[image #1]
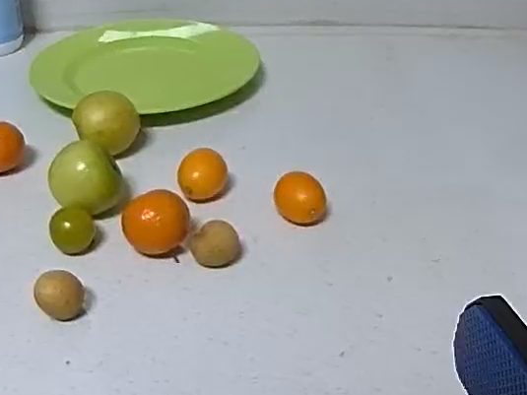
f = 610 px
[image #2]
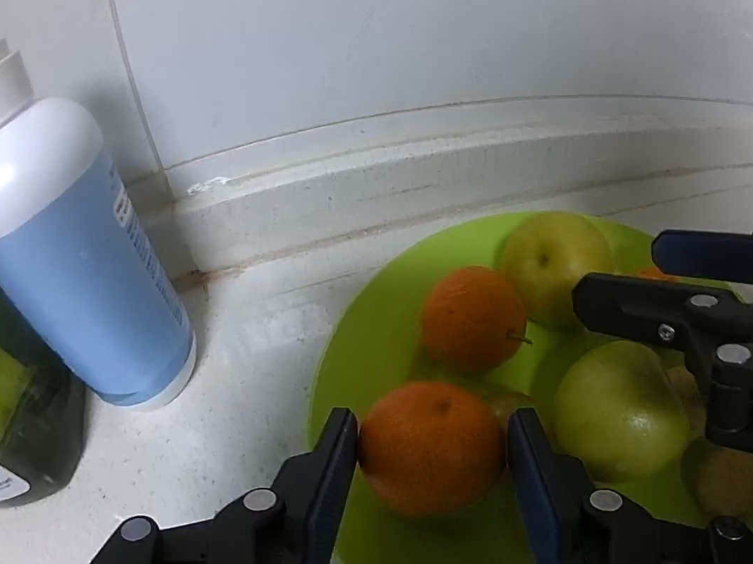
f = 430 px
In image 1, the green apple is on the left.
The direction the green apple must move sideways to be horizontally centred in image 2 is left.
